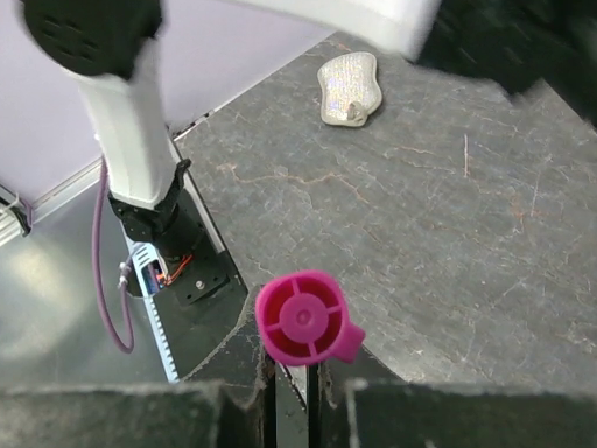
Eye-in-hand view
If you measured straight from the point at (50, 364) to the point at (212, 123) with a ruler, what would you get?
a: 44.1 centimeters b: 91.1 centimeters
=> a
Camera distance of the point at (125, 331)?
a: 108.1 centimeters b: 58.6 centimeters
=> b
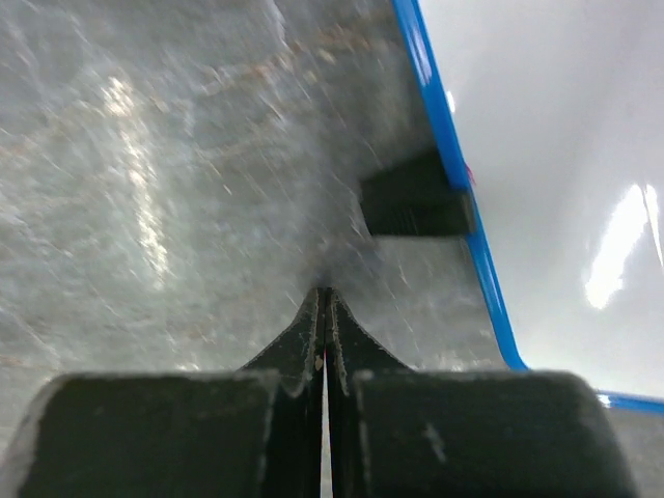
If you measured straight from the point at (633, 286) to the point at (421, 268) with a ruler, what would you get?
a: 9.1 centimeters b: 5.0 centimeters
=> a
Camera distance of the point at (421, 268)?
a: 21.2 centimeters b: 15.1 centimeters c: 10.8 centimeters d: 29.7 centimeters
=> b
